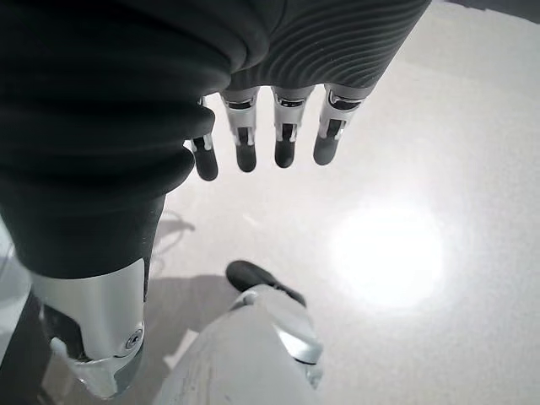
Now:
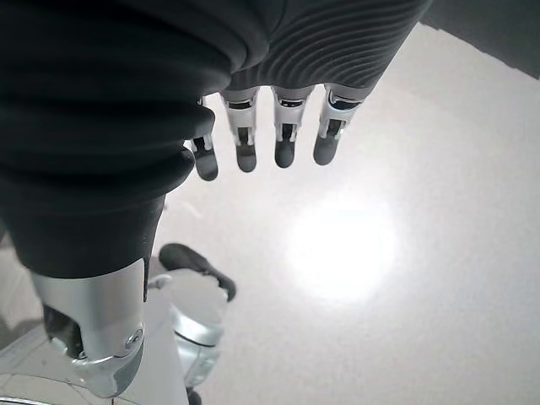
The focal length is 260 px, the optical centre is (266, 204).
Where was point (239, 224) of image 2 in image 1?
[301, 236]
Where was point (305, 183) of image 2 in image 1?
[365, 186]
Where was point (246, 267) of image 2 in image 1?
[314, 279]
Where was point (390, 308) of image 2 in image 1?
[478, 313]
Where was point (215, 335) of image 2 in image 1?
[316, 352]
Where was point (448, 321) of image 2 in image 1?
out of view
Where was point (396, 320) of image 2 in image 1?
[487, 325]
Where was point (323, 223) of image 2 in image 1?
[390, 226]
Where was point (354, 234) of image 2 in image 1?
[426, 235]
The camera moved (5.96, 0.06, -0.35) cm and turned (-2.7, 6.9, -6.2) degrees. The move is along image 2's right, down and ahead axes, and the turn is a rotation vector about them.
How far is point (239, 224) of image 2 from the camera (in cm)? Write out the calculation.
Match in image 1: (301, 236)
Lens distortion: small
Without the rotation = (301, 236) rotated by (2.7, -6.9, 6.2) degrees = (266, 225)
Disparity in x = 266 − 239 = 27 px
Pixels from centre = 266 − 266 = 0 px
Depth = (focal length × move right − pixels from centre × move ahead) ÷ disparity = (260 × 5.96 − 0 × (-0.35)) ÷ 27 = (1549.6 − 0) ÷ 27 = 1549.6 ÷ 27 = 57.4 cm
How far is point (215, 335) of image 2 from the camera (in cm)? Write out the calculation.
Match in image 1: (316, 352)
Lens distortion: small
Without the rotation = (316, 352) rotated by (2.7, -6.9, 6.2) degrees = (268, 337)
Disparity in x = 268 − 215 = 53 px
Pixels from centre = 268 − 266 = 2 px
Depth = (focal length × move right − pixels from centre × move ahead) ÷ disparity = (260 × 5.96 − 2 × (-0.35)) ÷ 53 = (1549.6 − (-0.7)) ÷ 53 = 1550.3 ÷ 53 = 29.3 cm
